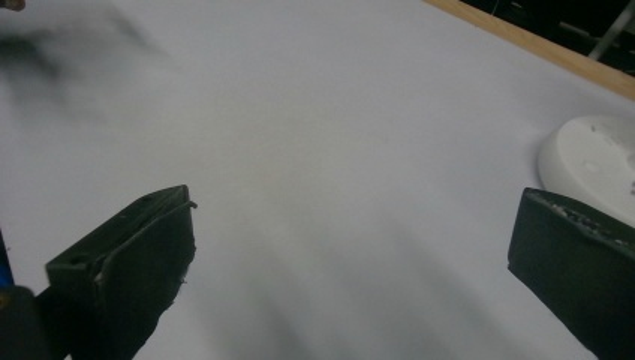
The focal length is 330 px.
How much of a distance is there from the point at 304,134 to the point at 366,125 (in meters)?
0.054

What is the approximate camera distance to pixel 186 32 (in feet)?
1.181

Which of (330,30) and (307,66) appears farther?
(330,30)

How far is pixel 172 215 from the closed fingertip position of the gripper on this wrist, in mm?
56

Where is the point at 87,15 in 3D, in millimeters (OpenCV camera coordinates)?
(-261, -189, 368)

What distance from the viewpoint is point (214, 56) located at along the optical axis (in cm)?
33.4

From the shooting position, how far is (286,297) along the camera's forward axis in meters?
0.185

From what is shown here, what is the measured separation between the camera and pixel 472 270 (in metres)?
0.201

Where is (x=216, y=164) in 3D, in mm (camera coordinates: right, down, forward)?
(-75, -12, 244)

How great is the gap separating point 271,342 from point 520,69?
366mm

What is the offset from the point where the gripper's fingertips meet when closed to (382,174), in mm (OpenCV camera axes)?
(41, -13, 134)

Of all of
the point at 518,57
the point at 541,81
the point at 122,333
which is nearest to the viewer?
the point at 122,333

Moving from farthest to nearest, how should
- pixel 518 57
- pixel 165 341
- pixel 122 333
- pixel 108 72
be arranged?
pixel 518 57 → pixel 108 72 → pixel 165 341 → pixel 122 333

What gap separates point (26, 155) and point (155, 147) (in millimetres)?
91

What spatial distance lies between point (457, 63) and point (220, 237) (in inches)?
11.97

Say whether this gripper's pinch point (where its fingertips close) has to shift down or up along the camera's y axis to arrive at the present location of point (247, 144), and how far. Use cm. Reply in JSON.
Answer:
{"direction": "up", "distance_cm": 3.7}

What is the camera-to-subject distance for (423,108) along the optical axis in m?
0.299

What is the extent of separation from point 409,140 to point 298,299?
16.0cm

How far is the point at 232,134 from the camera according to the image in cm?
26.5

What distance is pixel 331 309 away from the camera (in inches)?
7.18

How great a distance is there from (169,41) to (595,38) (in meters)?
2.111

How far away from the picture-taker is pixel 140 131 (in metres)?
0.262

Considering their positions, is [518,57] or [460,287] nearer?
[460,287]

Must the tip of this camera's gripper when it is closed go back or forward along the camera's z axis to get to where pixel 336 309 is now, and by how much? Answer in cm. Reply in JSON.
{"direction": "forward", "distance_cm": 7.0}

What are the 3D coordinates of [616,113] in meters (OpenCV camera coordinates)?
(0.288, -0.065, 0.310)

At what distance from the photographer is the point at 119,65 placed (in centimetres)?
31.5

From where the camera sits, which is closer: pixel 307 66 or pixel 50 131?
pixel 50 131
